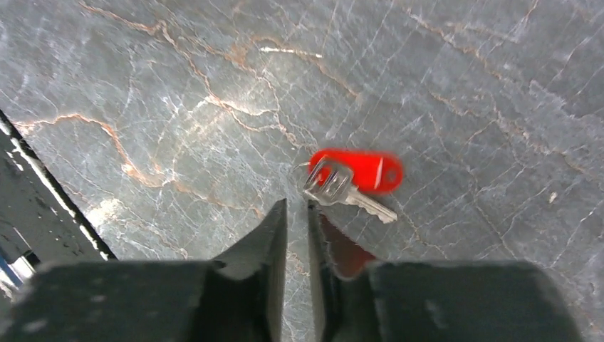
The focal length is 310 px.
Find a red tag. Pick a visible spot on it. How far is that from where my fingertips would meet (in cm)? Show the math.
Where the fingertips would meet: at (297, 206), depth ≈ 15.0 cm
Red tag: at (376, 167), depth ≈ 15.4 cm
Ahead = object depth - fingertip depth = 15.4 - 15.0 = 0.4 cm
Right of the fingertips ≈ 4.0 cm
Down from the fingertips ≈ -1.9 cm
Distance = √(ahead² + right² + down²) = √(0.4² + 4.0² + (-1.9)²) = 4.4 cm
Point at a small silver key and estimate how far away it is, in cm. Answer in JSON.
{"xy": [338, 192], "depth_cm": 16.0}
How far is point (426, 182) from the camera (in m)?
0.164
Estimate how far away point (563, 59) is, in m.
0.149
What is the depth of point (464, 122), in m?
0.158
